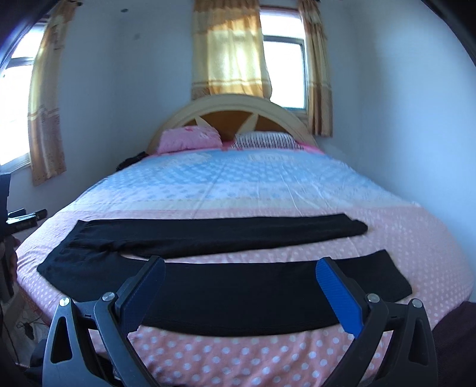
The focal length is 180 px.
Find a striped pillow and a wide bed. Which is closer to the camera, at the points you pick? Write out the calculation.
Striped pillow: at (265, 140), depth: about 150.7 cm
Wide bed: at (238, 185), depth: about 70.8 cm
Compare the depths: 70.8 < 150.7
Closer: wide bed
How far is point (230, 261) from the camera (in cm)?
31.3
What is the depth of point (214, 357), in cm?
16.3
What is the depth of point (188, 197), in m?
0.62
